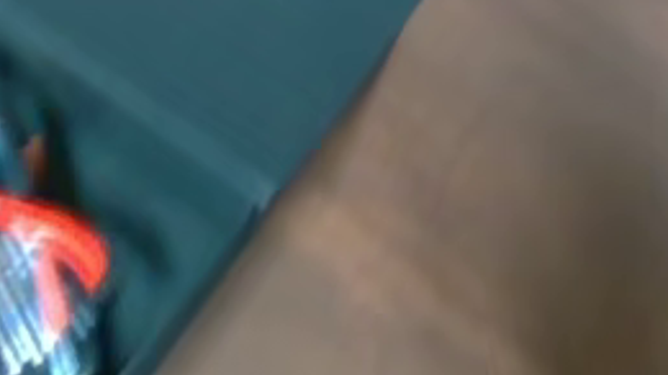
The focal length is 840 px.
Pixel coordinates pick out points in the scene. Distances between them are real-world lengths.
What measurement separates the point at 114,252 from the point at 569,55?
29.2 cm

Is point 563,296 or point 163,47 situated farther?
point 563,296

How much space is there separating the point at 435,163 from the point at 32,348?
8.98 inches

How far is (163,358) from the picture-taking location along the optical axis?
1.296ft

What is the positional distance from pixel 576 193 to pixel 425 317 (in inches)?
4.66

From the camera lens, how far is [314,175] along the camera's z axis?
44.8 cm

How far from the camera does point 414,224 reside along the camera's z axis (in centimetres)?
45.1

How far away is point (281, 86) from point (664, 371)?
0.254m

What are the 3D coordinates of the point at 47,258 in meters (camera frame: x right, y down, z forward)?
(-0.125, 0.030, 0.363)

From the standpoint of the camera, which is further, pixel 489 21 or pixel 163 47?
pixel 489 21

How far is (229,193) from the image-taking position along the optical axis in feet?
1.173

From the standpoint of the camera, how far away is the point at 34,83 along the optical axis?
0.393 m

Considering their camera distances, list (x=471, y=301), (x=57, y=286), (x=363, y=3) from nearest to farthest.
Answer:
(x=57, y=286), (x=471, y=301), (x=363, y=3)

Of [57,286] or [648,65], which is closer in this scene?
[57,286]

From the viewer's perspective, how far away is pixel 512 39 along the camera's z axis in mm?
501

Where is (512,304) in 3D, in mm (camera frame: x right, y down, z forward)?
(94, 61, 449)

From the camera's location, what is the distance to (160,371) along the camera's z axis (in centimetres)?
40.1

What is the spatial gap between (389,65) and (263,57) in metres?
0.095

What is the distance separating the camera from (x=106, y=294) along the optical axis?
402 millimetres

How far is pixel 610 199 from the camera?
1.581 feet

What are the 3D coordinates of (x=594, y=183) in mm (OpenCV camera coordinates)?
(149, -3, 483)

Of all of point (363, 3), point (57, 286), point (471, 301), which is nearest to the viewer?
point (57, 286)

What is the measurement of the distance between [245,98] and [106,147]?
8.0cm
